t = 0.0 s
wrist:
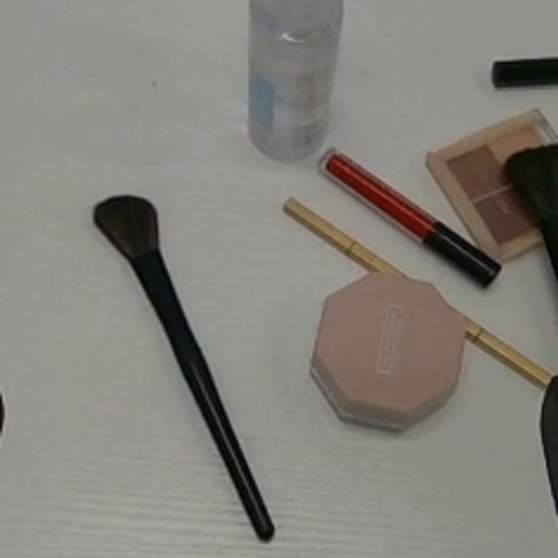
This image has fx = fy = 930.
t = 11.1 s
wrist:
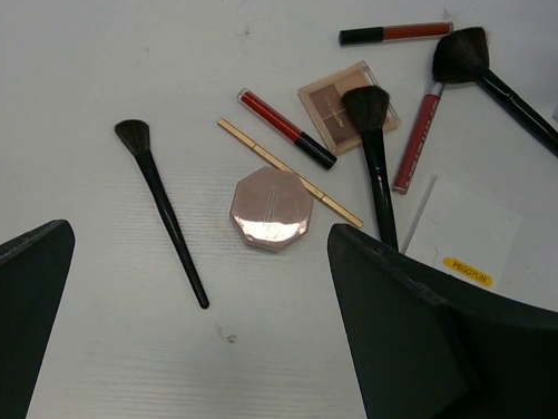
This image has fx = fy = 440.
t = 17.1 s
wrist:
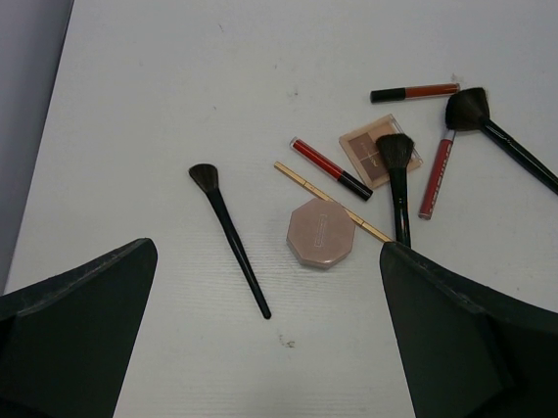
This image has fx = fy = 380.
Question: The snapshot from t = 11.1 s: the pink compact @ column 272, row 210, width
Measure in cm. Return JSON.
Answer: {"result_cm": 6.1}

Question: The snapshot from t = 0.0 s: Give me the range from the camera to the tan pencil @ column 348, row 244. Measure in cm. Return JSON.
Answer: {"result_cm": 44.0}

